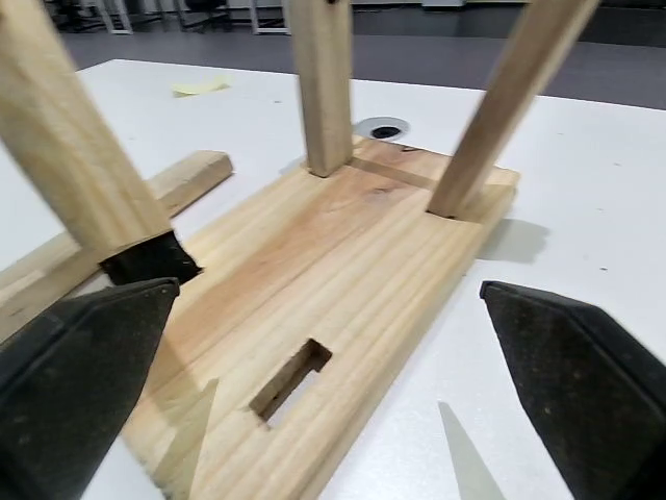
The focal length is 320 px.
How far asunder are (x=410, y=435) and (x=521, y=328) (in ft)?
0.226

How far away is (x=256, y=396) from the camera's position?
0.391 ft

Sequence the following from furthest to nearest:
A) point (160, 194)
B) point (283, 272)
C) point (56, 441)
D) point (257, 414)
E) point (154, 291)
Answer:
point (160, 194), point (283, 272), point (257, 414), point (154, 291), point (56, 441)

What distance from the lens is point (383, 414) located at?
129 mm

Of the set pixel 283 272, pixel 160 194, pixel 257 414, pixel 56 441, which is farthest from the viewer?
pixel 160 194

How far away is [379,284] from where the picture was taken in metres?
0.150

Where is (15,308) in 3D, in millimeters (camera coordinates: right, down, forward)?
(-174, 22, 172)

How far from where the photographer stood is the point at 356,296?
0.483 feet

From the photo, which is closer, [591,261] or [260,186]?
[591,261]

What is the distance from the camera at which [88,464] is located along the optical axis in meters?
0.063

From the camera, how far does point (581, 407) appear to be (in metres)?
0.061

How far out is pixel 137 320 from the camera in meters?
0.080

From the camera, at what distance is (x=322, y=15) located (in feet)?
0.569

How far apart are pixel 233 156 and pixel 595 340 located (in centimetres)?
31.6

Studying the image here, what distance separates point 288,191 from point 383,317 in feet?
0.396

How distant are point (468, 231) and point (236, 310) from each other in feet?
0.422

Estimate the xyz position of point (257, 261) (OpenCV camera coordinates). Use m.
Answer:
(-0.040, -0.003, 0.171)

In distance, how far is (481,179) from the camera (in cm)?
16.8

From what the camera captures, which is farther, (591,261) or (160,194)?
(160,194)

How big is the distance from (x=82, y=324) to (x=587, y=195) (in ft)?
0.933

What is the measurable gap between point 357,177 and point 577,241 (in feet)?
0.461

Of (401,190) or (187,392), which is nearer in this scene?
(187,392)

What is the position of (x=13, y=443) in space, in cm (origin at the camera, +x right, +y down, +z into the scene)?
(-4.8, 2.6, 4.6)
